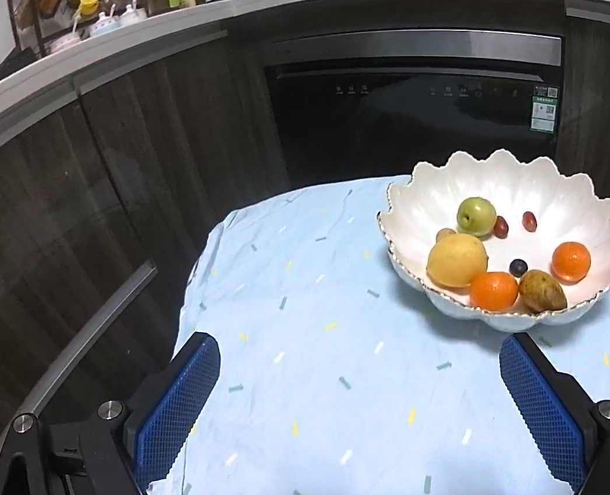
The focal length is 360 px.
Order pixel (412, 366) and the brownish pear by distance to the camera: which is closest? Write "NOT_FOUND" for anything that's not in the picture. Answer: the brownish pear
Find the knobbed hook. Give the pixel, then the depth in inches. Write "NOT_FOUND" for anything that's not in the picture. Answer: NOT_FOUND
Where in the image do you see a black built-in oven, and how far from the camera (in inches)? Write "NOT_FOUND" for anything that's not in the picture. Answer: (411, 114), 24.1 inches
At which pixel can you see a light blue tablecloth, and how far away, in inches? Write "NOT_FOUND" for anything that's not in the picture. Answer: (353, 399), 11.3 inches
